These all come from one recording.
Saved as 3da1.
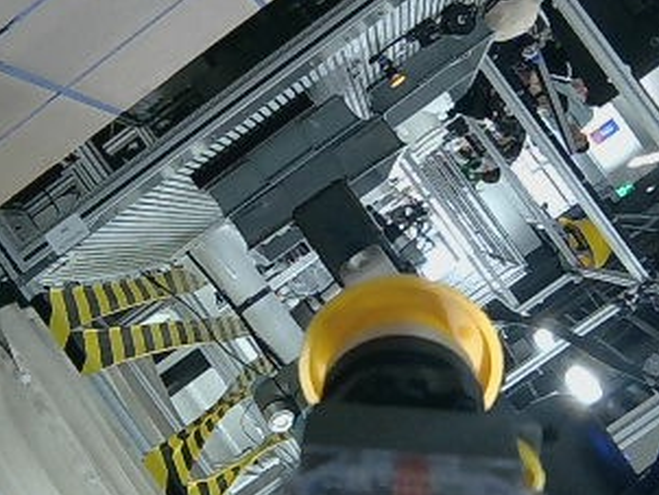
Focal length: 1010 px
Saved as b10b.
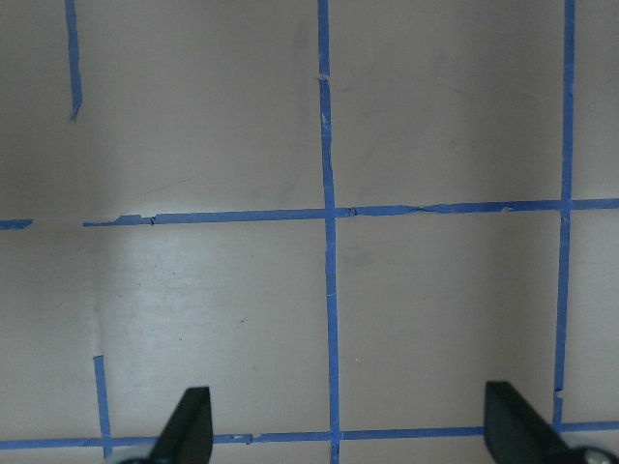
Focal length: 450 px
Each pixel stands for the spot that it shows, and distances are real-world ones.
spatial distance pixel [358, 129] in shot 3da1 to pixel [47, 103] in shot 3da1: 1039 mm
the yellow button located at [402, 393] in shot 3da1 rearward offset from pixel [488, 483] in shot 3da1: 28 mm
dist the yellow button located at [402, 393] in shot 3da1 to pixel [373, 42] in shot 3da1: 2036 mm
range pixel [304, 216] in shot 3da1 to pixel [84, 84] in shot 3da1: 877 mm
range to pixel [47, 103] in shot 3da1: 1134 mm
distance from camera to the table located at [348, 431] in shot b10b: 481 mm
